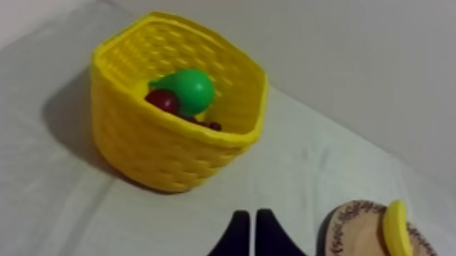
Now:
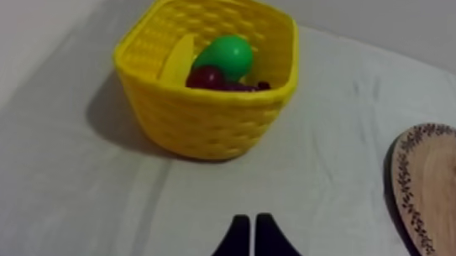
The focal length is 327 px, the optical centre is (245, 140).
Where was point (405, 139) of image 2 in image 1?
[343, 211]
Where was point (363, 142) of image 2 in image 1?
[302, 206]
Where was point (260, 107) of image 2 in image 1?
[220, 149]
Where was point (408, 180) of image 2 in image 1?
[340, 249]
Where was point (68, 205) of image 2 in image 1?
[2, 193]
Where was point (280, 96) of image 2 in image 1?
[243, 142]
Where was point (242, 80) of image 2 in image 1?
[197, 117]
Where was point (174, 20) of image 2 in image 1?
[151, 41]
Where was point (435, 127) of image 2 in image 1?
[373, 205]
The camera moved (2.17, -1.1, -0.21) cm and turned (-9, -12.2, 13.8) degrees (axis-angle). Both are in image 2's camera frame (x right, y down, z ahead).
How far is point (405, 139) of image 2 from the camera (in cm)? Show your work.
Match in image 1: (343, 211)
Lens distortion: too large to triangulate
Depth ≈ 40.9 cm
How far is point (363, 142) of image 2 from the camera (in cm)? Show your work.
Match in image 1: (302, 206)
Lens distortion: too large to triangulate
Depth ≈ 41.3 cm
